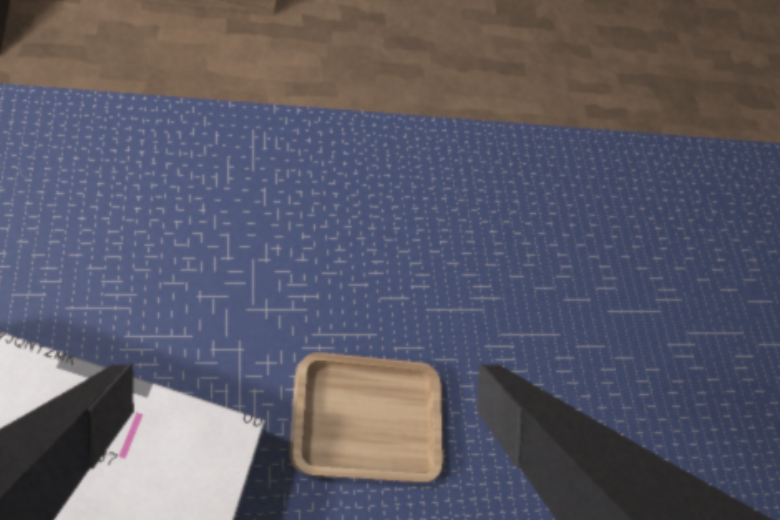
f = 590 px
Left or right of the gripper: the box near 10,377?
Confirmed: left.
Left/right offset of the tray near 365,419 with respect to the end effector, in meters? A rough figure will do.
About 0.04 m right.
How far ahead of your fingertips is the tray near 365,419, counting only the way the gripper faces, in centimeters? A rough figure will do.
21 cm from the fingertips.
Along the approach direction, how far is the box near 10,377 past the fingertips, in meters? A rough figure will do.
Something like 0.15 m.
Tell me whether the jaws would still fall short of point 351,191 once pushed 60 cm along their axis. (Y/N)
N.
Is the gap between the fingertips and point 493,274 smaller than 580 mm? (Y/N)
Y.
